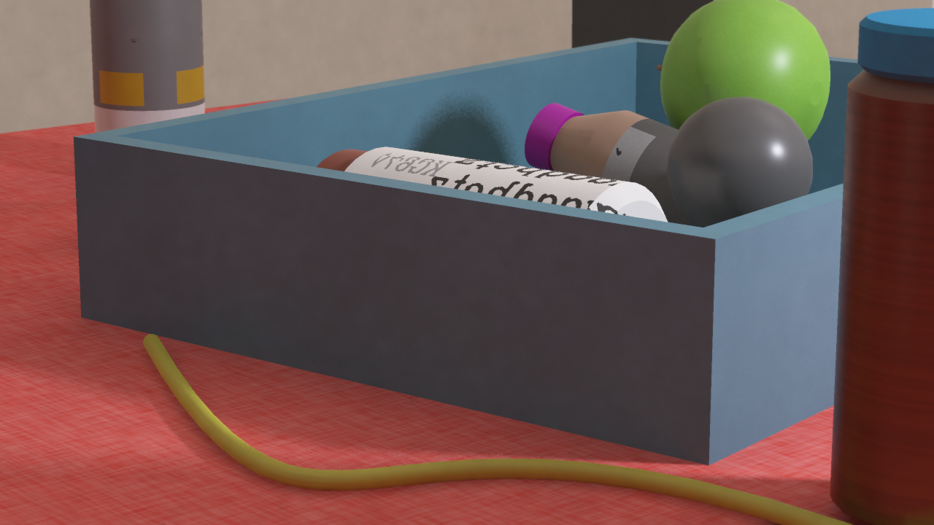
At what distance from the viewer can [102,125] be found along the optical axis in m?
1.133

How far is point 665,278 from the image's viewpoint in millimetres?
675

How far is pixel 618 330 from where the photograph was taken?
27.18 inches

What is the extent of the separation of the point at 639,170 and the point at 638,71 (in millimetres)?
267

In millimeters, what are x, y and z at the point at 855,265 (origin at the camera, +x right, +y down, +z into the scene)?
(111, 1, 601)

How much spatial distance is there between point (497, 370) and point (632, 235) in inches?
3.07

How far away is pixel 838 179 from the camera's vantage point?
1.069 meters

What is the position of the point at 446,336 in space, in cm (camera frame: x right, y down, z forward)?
(-0.7, 2.6, 73.7)

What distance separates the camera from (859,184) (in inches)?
23.45

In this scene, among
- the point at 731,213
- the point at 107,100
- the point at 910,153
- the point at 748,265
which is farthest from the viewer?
the point at 107,100

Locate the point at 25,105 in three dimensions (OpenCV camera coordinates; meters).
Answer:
(-0.941, -0.336, 4.477)

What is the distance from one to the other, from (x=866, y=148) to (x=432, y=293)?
197 millimetres

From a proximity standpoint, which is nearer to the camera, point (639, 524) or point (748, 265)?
point (639, 524)

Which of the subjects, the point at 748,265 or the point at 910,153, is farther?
the point at 748,265

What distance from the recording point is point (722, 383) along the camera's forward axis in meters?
0.677

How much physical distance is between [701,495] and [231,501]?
0.472 feet

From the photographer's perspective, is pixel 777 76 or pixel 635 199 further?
pixel 777 76

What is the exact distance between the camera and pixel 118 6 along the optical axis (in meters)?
1.109

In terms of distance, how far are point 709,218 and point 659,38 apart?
9.099ft

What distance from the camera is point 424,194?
732 millimetres

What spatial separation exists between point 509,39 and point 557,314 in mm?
4659

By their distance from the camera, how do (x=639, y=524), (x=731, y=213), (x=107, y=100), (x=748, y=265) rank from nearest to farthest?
(x=639, y=524) < (x=748, y=265) < (x=731, y=213) < (x=107, y=100)

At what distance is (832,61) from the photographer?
1.059 metres
